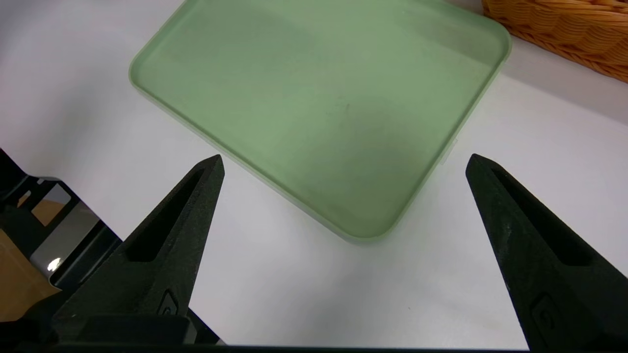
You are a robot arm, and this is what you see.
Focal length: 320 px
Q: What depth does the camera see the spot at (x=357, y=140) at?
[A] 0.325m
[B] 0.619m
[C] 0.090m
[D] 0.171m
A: A
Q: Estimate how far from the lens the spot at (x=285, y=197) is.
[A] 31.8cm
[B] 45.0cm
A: A
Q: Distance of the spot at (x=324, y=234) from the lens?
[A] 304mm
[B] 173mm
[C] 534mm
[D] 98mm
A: A
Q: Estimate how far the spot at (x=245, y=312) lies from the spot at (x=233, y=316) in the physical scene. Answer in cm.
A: 1.3cm.
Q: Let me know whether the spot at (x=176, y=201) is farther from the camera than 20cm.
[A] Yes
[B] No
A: B
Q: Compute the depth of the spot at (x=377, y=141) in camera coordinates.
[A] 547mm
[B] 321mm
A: B
